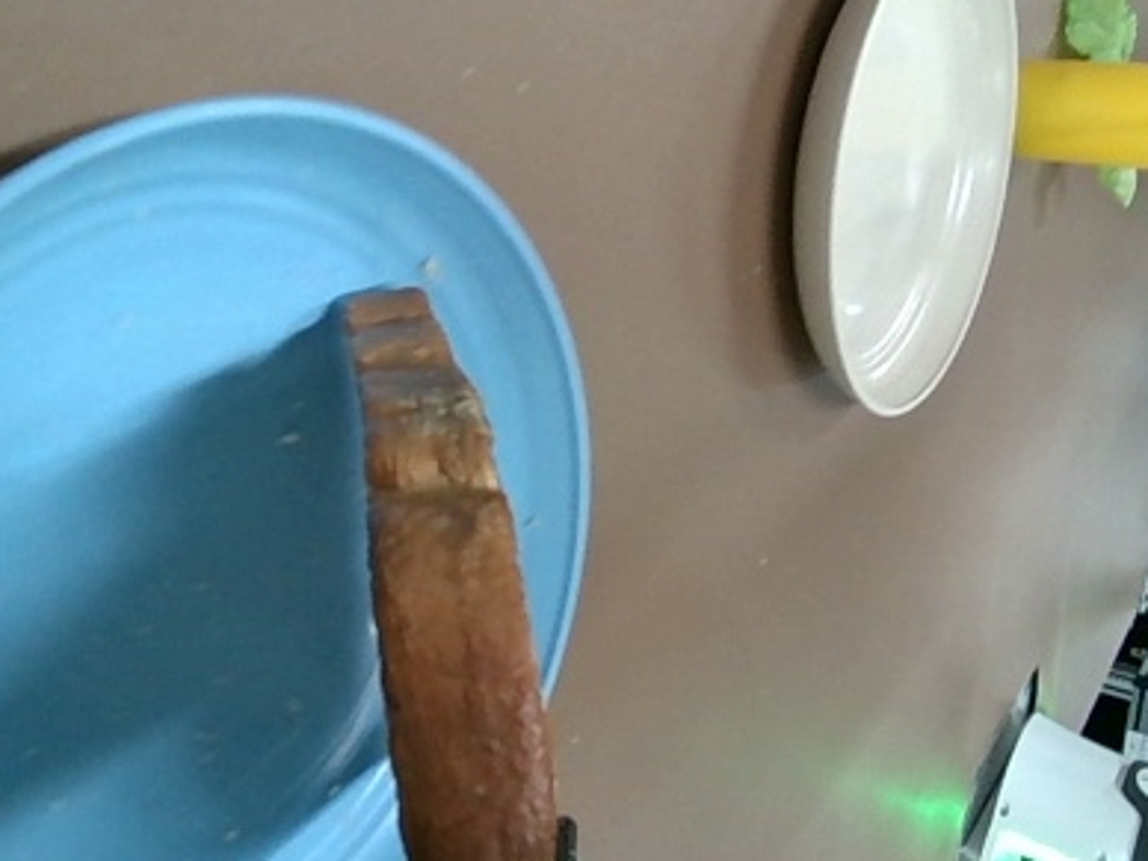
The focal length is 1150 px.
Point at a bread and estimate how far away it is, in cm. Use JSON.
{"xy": [468, 723], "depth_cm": 13.0}
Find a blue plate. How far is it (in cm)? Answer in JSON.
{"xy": [28, 729], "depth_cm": 20.6}
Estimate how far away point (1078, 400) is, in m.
0.953
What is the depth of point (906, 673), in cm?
69.5
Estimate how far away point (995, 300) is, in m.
0.686
